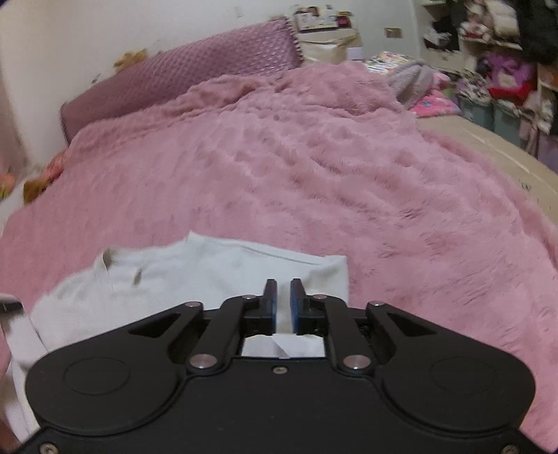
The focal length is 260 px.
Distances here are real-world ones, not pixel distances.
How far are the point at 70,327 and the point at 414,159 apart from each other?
59.3 centimetres

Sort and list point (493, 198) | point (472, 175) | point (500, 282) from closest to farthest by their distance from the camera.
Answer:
1. point (500, 282)
2. point (493, 198)
3. point (472, 175)

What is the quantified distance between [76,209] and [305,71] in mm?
1106

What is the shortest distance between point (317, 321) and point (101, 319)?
1.020ft

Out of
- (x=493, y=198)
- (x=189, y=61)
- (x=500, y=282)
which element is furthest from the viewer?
(x=189, y=61)

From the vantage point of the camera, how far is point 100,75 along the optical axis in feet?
4.975

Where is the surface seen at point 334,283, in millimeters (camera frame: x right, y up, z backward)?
(51, -55, -240)

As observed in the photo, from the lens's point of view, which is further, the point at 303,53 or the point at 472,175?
the point at 303,53

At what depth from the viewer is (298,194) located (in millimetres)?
400

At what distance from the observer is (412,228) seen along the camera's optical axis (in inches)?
10.72

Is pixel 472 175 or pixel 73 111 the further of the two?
pixel 73 111

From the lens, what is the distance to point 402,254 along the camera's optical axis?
24.7 centimetres

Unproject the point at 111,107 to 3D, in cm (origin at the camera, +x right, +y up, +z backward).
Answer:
(-127.8, 89.0, -150.0)

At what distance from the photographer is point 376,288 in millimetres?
225

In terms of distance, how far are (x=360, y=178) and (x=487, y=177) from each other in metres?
0.231

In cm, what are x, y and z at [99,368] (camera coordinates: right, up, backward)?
(-4.4, -3.5, -4.4)

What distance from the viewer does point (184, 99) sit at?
1260 millimetres

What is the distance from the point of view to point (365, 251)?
268 mm

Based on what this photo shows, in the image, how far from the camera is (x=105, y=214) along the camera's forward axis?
0.512 m

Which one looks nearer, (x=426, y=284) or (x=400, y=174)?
(x=426, y=284)

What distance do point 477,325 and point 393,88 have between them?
817 mm

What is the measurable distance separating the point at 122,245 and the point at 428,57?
2.559 metres

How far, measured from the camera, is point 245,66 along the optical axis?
1536 millimetres
